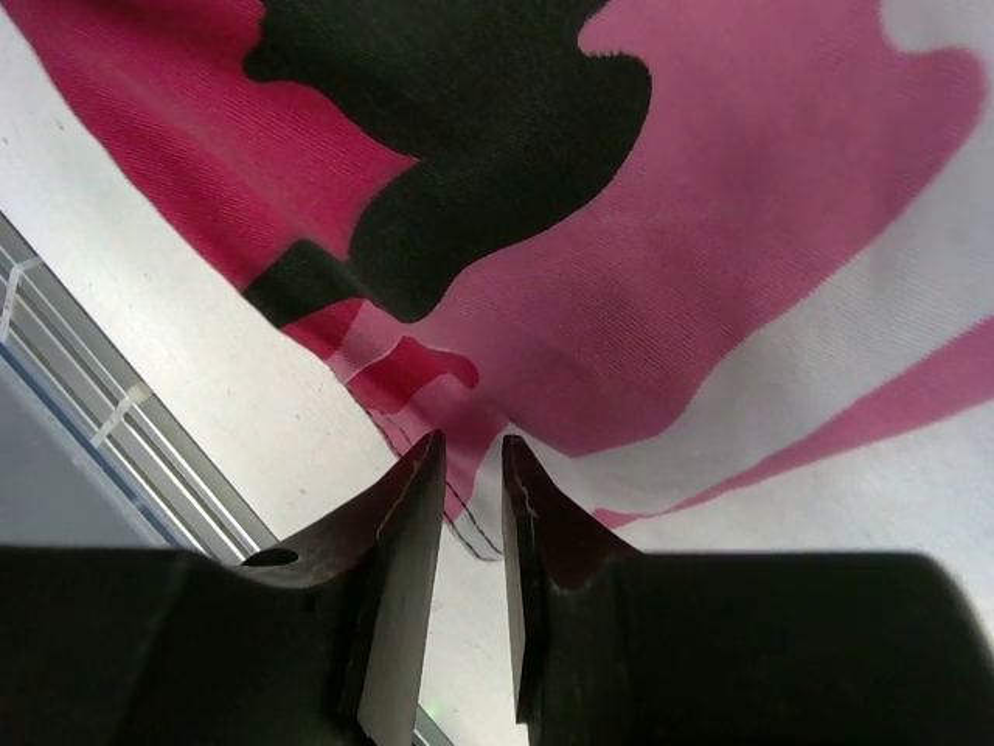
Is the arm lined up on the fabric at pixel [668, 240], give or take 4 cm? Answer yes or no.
No

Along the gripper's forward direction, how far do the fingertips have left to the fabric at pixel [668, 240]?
1.2 cm

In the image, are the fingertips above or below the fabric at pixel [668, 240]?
Below

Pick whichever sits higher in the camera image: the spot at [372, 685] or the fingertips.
The fingertips

